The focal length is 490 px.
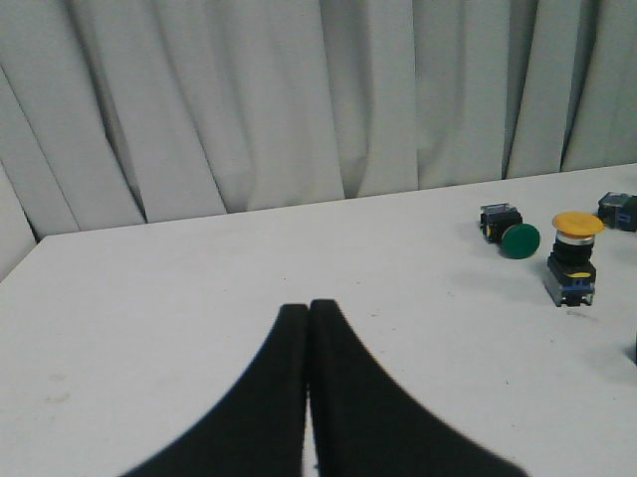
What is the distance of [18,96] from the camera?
595 mm

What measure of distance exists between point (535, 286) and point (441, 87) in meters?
0.273

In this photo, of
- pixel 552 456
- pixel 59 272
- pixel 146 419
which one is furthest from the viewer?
pixel 59 272

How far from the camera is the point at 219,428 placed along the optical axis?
68mm

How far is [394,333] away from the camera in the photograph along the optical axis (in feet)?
1.478

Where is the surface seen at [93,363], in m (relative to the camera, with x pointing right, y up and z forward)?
(-0.206, -0.134, 0.448)

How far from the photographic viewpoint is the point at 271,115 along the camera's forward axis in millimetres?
608

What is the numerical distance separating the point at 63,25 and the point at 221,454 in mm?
631

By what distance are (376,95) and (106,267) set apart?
15.46 inches

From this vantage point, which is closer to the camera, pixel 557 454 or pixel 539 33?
pixel 557 454

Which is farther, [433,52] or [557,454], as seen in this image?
[433,52]

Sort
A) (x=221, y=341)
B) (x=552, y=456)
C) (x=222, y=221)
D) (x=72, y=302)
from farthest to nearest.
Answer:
(x=222, y=221), (x=72, y=302), (x=221, y=341), (x=552, y=456)

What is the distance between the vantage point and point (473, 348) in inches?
16.61

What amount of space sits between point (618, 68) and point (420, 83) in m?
0.245

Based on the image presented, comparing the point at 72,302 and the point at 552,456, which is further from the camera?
the point at 72,302

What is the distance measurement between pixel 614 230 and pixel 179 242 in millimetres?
527

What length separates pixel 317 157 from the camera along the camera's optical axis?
25.51 inches

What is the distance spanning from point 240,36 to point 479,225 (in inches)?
14.26

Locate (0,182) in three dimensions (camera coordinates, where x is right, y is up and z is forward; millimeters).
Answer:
(-413, 44, 637)

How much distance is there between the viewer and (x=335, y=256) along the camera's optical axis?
57.8cm

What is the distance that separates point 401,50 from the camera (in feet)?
1.882

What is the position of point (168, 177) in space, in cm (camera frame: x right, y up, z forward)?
(-20.2, 5.3, 65.7)

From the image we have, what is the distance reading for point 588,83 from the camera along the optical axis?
0.624 metres
